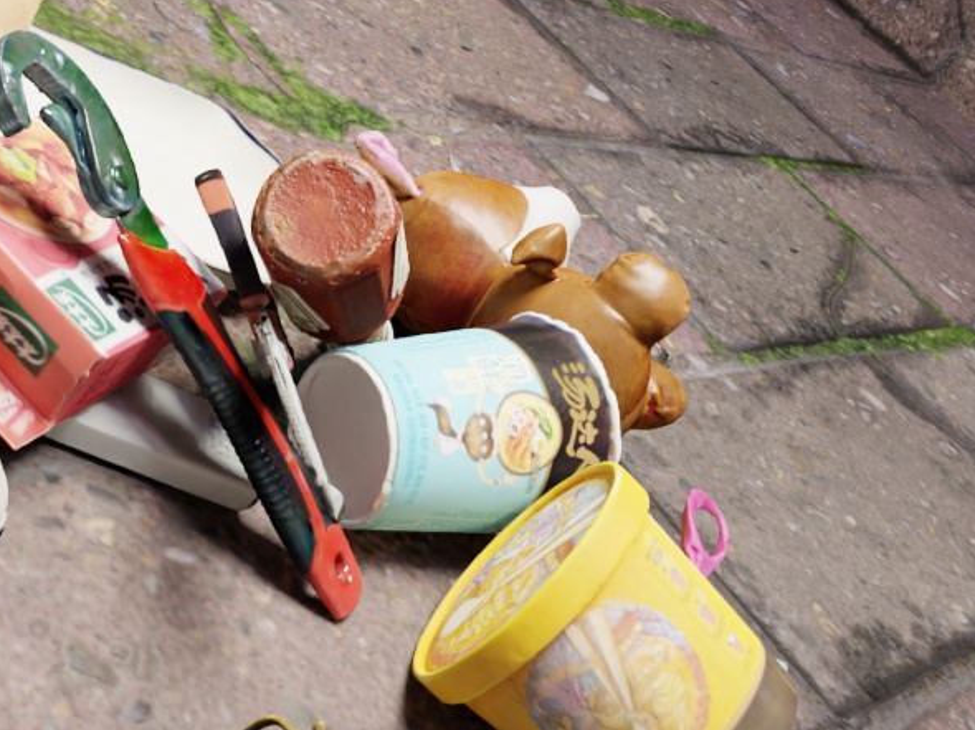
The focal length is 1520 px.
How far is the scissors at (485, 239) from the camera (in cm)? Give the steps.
Edges: (404, 291), (686, 309)
Real span across the line of sight ~ 18.0 cm
Span in the image = sqrt((686 - 404)**2 + (309 - 291)**2) = 283 px
Distance = focal length * real span / span in the image = 1520 * 18.0 / 283 = 96.7 cm
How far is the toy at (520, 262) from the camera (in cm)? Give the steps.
Edges: (354, 145), (690, 302)
Real span across the line of sight ~ 19.6 cm
Span in the image = sqrt((690 - 354)**2 + (302 - 145)**2) = 371 px
Distance = focal length * real span / span in the image = 1520 * 19.6 / 371 = 80.3 cm
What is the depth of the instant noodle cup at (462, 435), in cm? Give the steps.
Edges: (307, 422), (621, 422)
Real span across the line of sight ~ 14.2 cm
Span in the image = 621 - 307 = 314 px
Distance = focal length * real span / span in the image = 1520 * 14.2 / 314 = 68.7 cm
